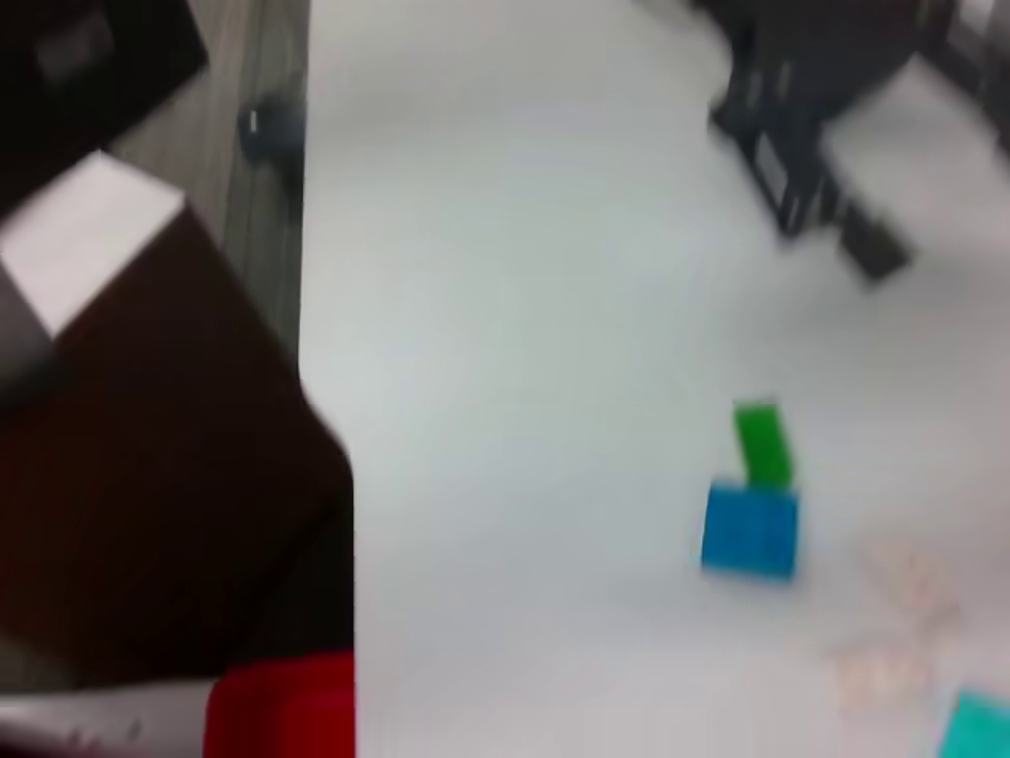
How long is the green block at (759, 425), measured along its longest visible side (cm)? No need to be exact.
3
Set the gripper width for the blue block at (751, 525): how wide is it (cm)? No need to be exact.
3
